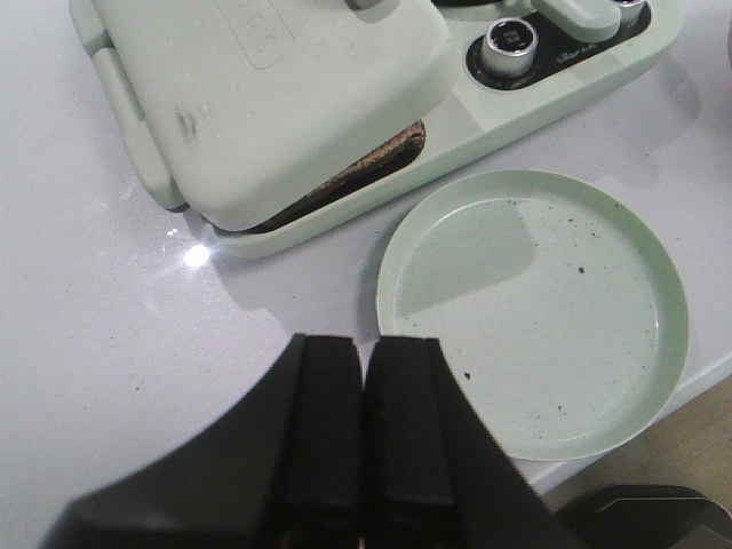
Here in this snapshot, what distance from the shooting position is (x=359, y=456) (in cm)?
8.0

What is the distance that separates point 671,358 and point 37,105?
19.38 inches

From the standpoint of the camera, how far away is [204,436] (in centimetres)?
7.7

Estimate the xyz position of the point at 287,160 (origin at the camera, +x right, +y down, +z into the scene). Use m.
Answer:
(-0.040, -0.045, 0.286)

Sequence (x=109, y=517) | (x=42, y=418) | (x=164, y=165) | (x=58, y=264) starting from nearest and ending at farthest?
1. (x=109, y=517)
2. (x=164, y=165)
3. (x=42, y=418)
4. (x=58, y=264)

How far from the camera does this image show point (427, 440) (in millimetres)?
81

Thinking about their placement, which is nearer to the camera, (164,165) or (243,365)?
(164,165)

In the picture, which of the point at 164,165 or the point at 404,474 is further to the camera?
the point at 164,165

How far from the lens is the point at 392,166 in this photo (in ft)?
1.12

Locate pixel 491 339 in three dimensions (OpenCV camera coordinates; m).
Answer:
(0.077, 0.056, 0.348)

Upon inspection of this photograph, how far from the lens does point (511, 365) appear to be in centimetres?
34.0

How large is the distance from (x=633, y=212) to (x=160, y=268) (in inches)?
12.39

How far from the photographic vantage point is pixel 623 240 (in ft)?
1.21

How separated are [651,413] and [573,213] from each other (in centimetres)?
13.5

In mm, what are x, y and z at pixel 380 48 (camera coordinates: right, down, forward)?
(7, -101, 283)

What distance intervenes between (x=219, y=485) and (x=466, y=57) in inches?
13.81

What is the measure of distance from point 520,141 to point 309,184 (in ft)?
0.61

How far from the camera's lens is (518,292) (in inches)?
14.15

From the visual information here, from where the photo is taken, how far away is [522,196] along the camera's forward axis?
387 mm

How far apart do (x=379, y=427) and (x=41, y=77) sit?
1.628 ft

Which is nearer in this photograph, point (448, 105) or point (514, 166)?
point (448, 105)

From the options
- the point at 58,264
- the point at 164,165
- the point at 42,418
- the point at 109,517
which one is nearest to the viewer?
the point at 109,517

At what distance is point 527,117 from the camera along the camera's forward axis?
1.171ft
